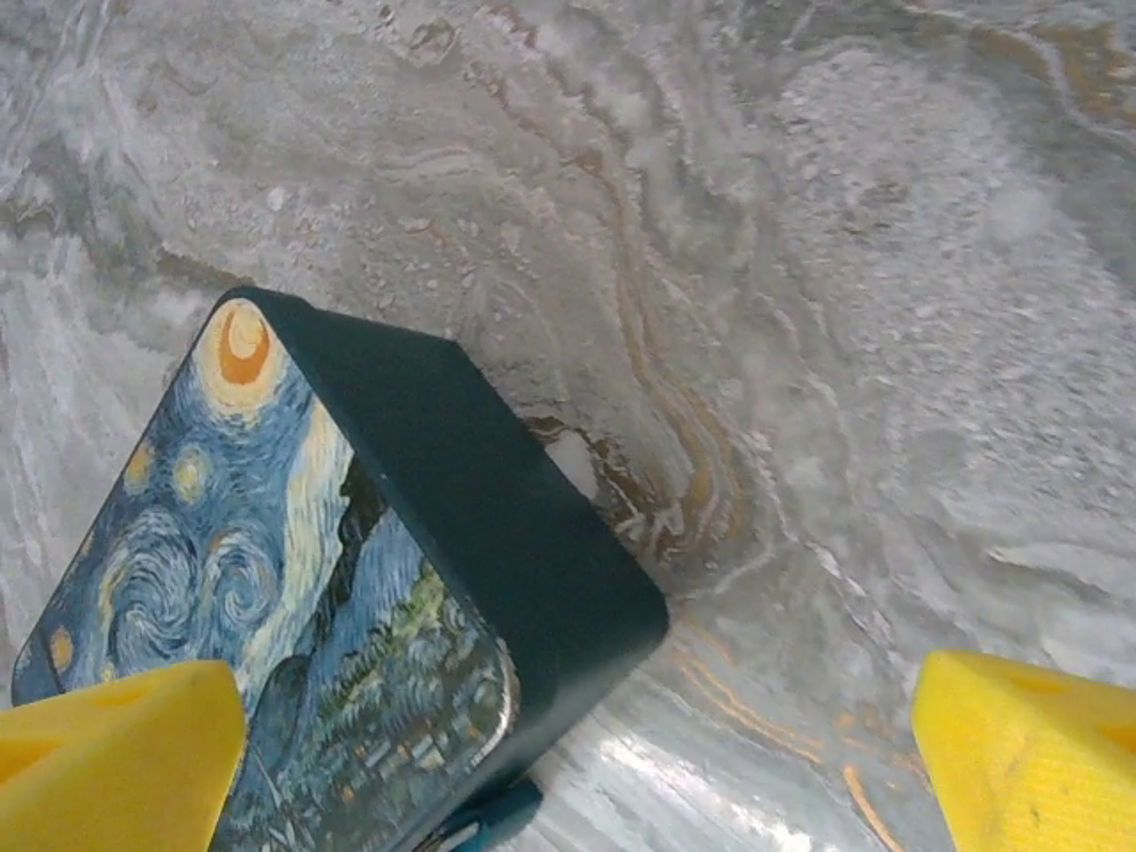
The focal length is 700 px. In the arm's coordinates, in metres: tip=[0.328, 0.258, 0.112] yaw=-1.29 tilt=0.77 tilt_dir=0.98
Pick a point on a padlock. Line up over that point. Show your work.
Padlock: at (490, 815)
Going straight down, the gripper lands at: (775, 603)
Error right in the image ≈ -0.076 m
Error up in the image ≈ -0.059 m
Image right, in the arm's axes = (cos(yaw), sin(yaw)) = (cos(-1.29), sin(-1.29)) = (0.277, -0.961)
Image up, in the arm's axes = (-sin(yaw), cos(yaw)) = (0.961, 0.277)
Move = error right × image right + error up × image up = -0.076 × (0.277, -0.961) + (-0.059) × (0.961, 0.277) = (-0.078, 0.057) m
Target = tip + move = (0.328, 0.258) + (-0.078, 0.057) = (0.250, 0.315) m
Length of the move = √((-0.078)² + 0.057²) = 0.097 m
Lined up before the move (within 0.02 m)? 0.097 ≥ 0.02, so no
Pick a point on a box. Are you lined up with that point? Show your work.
Box: at (444, 515)
Going straight down, the gripper lands at: (775, 603)
Error right in the image ≈ -0.049 m
Error up in the image ≈ 0.024 m
Image right, in the arm's axes = (cos(yaw), sin(yaw)) = (cos(-1.29), sin(-1.29)) = (0.277, -0.961)
Image up, in the arm's axes = (-sin(yaw), cos(yaw)) = (0.961, 0.277)
Move = error right × image right + error up × image up = -0.049 × (0.277, -0.961) + 0.024 × (0.961, 0.277) = (0.009, 0.054) m
Target = tip + move = (0.328, 0.258) + (0.009, 0.054) = (0.337, 0.312) m
Length of the move = √(0.009² + 0.054²) = 0.055 m
Lined up (within 0.02 m)? 0.055 ≥ 0.02, so no
